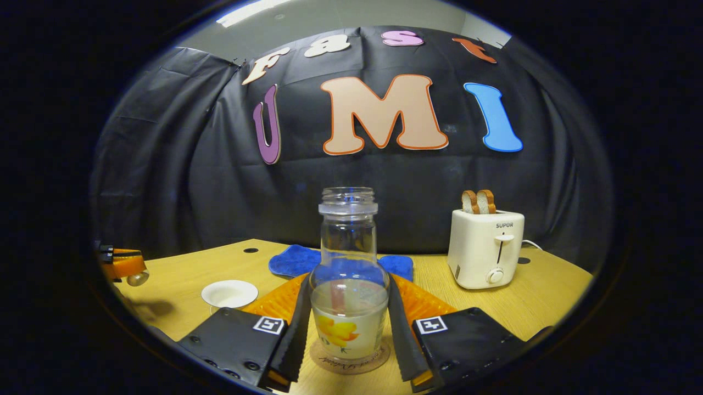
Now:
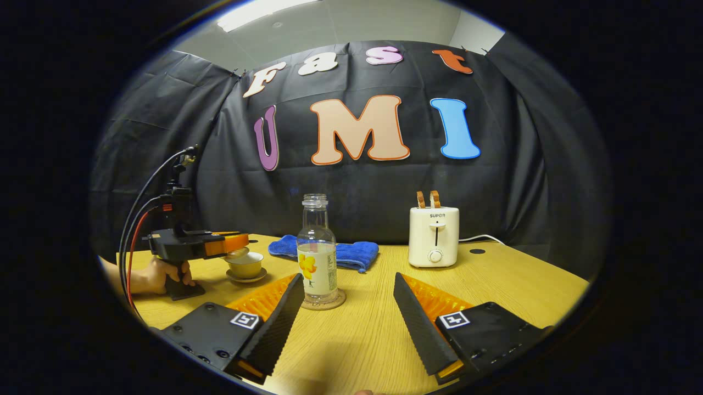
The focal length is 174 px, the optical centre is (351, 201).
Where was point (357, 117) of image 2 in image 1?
[381, 97]
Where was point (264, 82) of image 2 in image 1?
[266, 67]
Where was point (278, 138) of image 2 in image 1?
[280, 123]
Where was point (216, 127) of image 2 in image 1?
[211, 118]
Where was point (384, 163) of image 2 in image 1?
[417, 153]
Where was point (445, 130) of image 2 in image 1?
[485, 118]
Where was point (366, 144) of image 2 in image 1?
[394, 128]
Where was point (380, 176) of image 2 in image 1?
[412, 170]
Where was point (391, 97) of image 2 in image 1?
[420, 77]
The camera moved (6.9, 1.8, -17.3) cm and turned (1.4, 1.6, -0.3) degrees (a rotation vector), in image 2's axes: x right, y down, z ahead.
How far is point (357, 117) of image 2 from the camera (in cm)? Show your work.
In image 1: (381, 97)
Lens distortion: too large to triangulate
Depth by eye ≈ 72.5 cm
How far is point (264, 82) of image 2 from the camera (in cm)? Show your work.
In image 1: (266, 67)
Lens distortion: too large to triangulate
Depth by eye ≈ 88.9 cm
